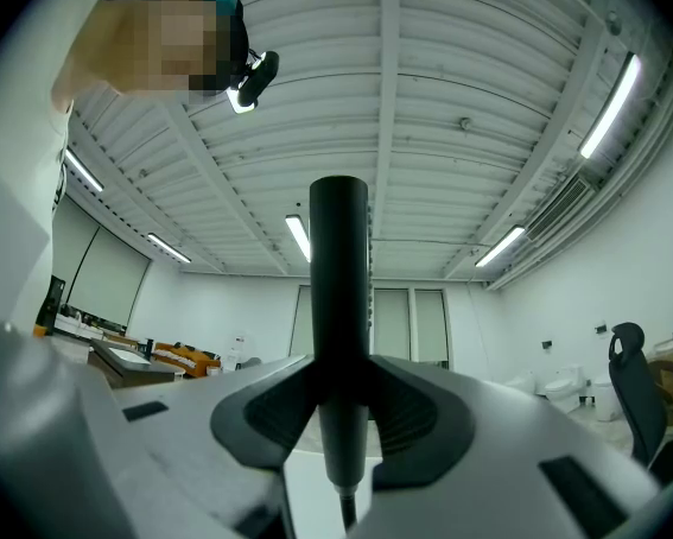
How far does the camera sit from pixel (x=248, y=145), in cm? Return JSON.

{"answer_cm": 159.6}

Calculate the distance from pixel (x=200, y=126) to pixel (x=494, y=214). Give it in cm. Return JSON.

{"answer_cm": 385.1}

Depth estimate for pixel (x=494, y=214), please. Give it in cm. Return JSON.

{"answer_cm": 201.2}

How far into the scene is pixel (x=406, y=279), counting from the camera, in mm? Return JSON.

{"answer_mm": 3949}

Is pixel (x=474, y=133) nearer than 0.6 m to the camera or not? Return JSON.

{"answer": false}

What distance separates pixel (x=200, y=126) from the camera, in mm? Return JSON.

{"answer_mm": 1324}

